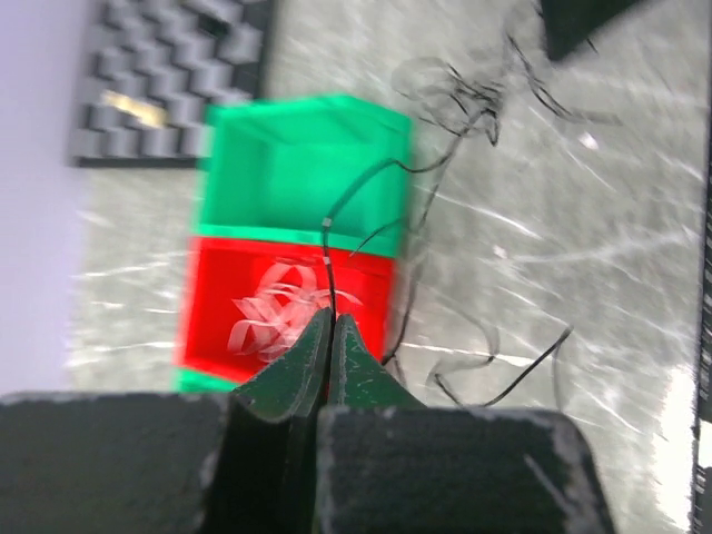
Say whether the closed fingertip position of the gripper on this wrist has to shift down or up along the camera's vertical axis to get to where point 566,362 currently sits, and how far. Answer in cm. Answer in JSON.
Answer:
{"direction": "down", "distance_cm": 5.2}

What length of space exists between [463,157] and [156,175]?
389mm

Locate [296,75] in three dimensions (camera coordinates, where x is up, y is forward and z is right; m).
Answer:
(0.209, 0.465, -0.062)

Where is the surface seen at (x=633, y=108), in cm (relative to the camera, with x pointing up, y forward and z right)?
(12.0, 32.1, 20.8)

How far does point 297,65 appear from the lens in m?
0.47

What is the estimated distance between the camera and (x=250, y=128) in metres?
0.42

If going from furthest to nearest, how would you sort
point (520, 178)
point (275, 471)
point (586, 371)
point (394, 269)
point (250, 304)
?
1. point (250, 304)
2. point (394, 269)
3. point (520, 178)
4. point (586, 371)
5. point (275, 471)

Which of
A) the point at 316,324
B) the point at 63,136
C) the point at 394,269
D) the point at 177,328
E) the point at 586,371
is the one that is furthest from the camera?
the point at 63,136

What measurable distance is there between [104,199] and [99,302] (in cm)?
14.1

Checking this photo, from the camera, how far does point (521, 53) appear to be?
0.36 metres

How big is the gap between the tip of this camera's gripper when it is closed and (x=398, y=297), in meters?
0.25

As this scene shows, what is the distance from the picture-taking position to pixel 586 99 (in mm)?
336

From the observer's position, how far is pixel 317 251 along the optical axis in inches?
13.45

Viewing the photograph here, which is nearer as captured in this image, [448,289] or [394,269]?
[448,289]

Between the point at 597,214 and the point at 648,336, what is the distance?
95 millimetres

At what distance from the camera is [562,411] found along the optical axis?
32.6 centimetres

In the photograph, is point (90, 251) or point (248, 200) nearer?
point (248, 200)

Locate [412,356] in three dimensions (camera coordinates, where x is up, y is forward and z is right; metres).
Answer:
(-0.076, 0.382, 0.051)

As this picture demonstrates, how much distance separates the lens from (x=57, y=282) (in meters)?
0.59

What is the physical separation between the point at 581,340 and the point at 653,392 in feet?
0.18

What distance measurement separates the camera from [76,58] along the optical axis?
59.5cm

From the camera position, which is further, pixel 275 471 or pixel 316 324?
pixel 316 324

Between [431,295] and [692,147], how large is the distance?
21.7 centimetres

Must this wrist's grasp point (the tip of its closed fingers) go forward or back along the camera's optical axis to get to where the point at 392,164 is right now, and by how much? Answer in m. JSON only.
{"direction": "forward", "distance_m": 0.214}

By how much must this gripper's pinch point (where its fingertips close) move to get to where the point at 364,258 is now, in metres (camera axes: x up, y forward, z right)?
(0.027, 0.204, 0.014)

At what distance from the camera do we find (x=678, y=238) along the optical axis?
30.3cm

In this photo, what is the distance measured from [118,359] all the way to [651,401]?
572mm
